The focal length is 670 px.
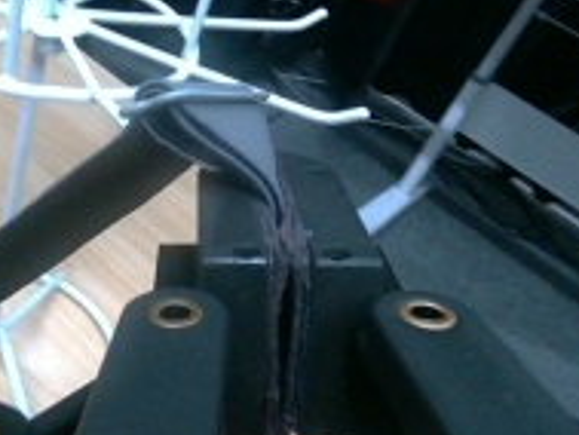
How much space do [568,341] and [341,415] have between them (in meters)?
1.692

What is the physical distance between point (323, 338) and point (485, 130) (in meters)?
1.669

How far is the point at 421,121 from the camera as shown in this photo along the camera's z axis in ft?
7.139

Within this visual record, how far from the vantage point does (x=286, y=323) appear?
82 mm

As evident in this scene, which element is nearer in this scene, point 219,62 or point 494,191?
point 219,62

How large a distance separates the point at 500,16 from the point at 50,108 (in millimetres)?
1718

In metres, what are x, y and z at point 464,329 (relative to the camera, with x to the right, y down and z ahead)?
(0.018, 0.011, 0.073)

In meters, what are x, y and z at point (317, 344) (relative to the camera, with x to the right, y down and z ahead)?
(0.003, 0.015, 0.081)

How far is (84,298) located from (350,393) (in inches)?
12.80

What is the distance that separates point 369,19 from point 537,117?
1.571 ft

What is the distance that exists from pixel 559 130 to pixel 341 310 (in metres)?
1.629

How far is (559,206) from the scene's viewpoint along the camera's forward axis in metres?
2.079

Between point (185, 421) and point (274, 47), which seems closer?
point (185, 421)

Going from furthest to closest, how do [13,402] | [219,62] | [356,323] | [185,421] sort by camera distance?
[219,62] → [13,402] → [356,323] → [185,421]

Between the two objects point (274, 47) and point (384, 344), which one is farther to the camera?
point (274, 47)

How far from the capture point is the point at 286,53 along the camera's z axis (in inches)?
83.48

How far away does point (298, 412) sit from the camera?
0.084 meters

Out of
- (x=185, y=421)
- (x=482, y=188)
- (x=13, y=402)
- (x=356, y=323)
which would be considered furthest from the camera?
(x=482, y=188)

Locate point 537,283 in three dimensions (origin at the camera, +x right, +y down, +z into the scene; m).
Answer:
(0.609, 0.161, 1.774)

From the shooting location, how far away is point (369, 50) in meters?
1.678

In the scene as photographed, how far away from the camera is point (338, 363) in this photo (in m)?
0.082

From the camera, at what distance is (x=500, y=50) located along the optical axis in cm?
153.2

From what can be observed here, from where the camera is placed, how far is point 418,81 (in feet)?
7.042
